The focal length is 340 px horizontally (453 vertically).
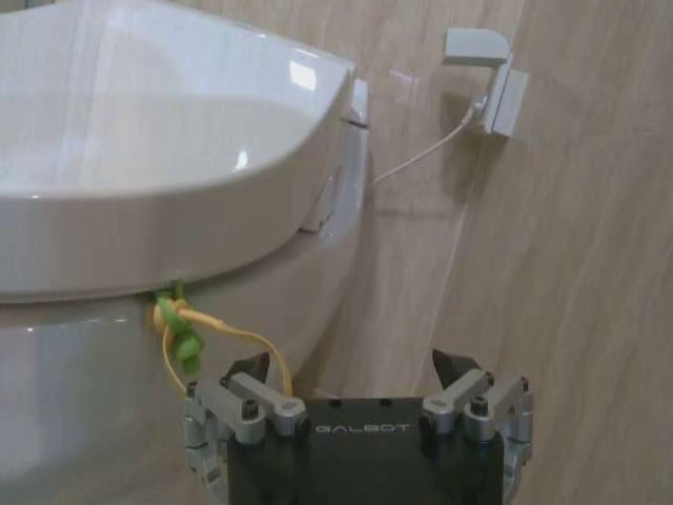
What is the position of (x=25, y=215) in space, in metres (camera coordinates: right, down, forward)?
(-0.142, -0.015, 0.153)

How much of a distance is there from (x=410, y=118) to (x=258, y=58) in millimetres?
412

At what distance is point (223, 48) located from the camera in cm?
38.8

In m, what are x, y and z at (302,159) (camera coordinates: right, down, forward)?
(-0.034, -0.070, 0.317)

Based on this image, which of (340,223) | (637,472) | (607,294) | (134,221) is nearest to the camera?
(134,221)

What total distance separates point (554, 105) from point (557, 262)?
20.8 centimetres

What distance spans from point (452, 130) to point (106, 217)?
26.35 inches

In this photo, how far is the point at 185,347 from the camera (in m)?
0.209

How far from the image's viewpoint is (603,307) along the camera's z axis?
298mm

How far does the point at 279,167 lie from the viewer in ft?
0.903

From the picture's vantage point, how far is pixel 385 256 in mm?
737

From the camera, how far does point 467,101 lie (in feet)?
2.295

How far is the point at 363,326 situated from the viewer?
757mm

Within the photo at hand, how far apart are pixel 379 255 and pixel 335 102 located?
37.2 cm

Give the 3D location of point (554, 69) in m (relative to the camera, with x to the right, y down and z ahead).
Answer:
(0.330, -0.218, 0.514)

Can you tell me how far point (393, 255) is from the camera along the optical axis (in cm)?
73.5

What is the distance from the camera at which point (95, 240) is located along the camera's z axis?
0.171m

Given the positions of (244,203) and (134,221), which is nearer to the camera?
(134,221)

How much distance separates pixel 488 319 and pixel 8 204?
53.7 centimetres

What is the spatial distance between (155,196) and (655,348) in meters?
0.338

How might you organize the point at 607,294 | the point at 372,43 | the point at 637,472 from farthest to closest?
the point at 372,43 > the point at 607,294 > the point at 637,472

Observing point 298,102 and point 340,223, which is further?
point 340,223
